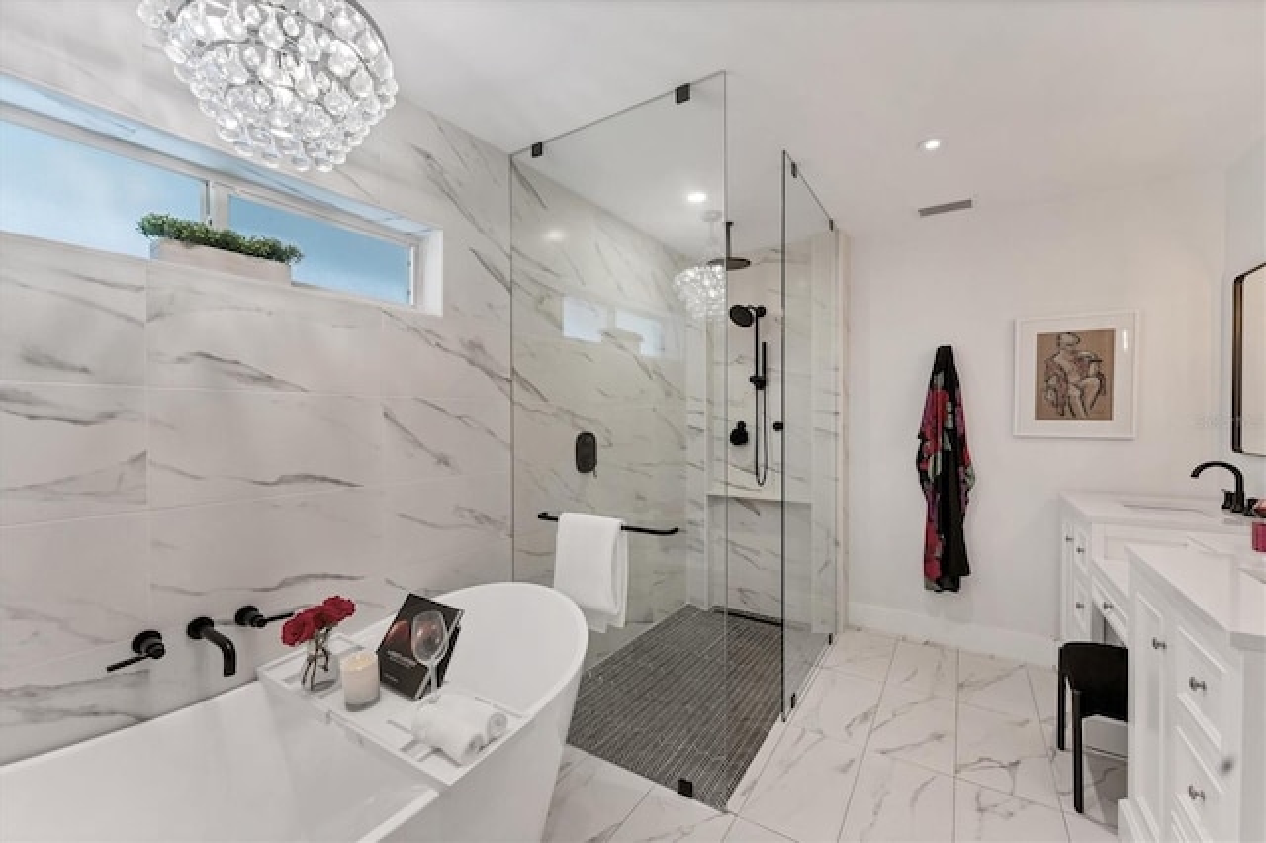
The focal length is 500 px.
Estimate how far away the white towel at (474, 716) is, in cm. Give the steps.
Opposite edges: (442, 693), (498, 738)
Actual size ≈ 18.6 cm
Size in the image = √((498 - 442)² + (738 - 693)²) = 72 px
Distance from the camera = focal length · actual size / size in the image = 500 · 18.6 / 72 = 129.2 cm
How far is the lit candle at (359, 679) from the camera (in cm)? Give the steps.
Opposite edges: (357, 650), (362, 709)
Actual size ≈ 16.7 cm
Size in the image = √((362 - 357)² + (709 - 650)²) = 59 px
Distance from the camera = focal length · actual size / size in the image = 500 · 16.7 / 59 = 141.5 cm
